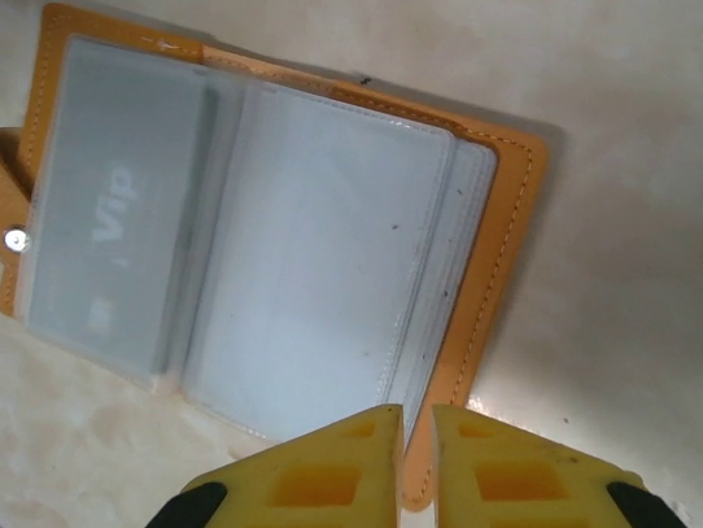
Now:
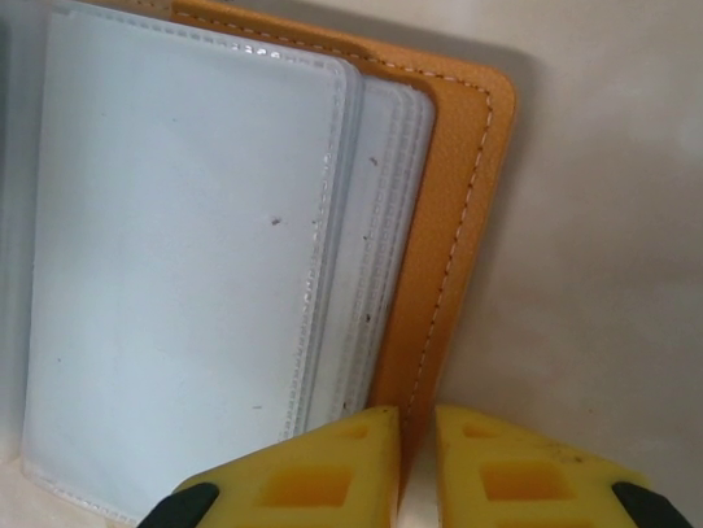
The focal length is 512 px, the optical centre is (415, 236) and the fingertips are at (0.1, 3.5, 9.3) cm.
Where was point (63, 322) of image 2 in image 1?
[240, 288]
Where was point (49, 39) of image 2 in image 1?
[245, 105]
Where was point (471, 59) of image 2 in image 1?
[522, 129]
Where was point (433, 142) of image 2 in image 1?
[495, 180]
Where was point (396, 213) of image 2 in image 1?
[470, 225]
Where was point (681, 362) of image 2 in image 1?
[651, 334]
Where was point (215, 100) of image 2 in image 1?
[362, 149]
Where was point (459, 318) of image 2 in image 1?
[504, 297]
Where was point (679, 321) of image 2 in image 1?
[650, 305]
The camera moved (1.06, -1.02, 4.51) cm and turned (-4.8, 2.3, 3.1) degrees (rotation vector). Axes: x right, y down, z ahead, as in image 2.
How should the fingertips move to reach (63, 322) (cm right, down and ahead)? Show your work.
Match in image 1: (240, 288)
Lens distortion: small
Without the rotation = (240, 288) rotated by (4.8, -2.3, -3.1) degrees = (220, 255)
Shift in x = 220 − 63 = 157 px
Pixels from centre = 220 − 415 = -195 px
Depth = (focal length × move right − pixels from centre × move ahead) ÷ shift = (512 × 1.06 − (-195) × 4.51) ÷ 157 = (542.72 − (-879.45)) ÷ 157 = 1422.17 ÷ 157 = 9.1 cm
Right of the camera = (x − centre x) × depth ÷ focal length = (63 − 415) × 9.1 ÷ 512 = -6.3 cm
Down from the camera = (y − centre y) × depth ÷ focal length = (322 − 236) × 9.1 ÷ 512 = 1.5 cm
Offset = (right, down, depth) − fingertips = (-6.3, 1.5, 9.1) − (0.1, 3.5, 9.3) = (-6.4, -2.0, -0.2) cm
Between the fingers? no
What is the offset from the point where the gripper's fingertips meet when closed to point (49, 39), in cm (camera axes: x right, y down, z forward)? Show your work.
Match in image 1: (245, 105)
Lens distortion: small
Without the rotation = (245, 105) rotated by (4.8, -2.3, -3.1) degrees = (209, 66)
Shift in x = 209 − 49 = 160 px
Pixels from centre = 209 − 415 = -206 px
Depth = (focal length × move right − pixels from centre × move ahead) ÷ shift = (512 × 1.06 − (-206) × 4.51) ÷ 160 = (542.72 − (-929.06)) ÷ 160 = 1471.78 ÷ 160 = 9.2 cm
Right of the camera = (x − centre x) × depth ÷ focal length = (49 − 415) × 9.2 ÷ 512 = -6.6 cm
Down from the camera = (y − centre y) × depth ÷ focal length = (39 − 236) × 9.2 ÷ 512 = -3.5 cm
Offset = (right, down, depth) − fingertips = (-6.6, -3.5, 9.2) − (0.1, 3.5, 9.3) = (-6.7, -7.0, -0.1) cm
Between the fingers? no
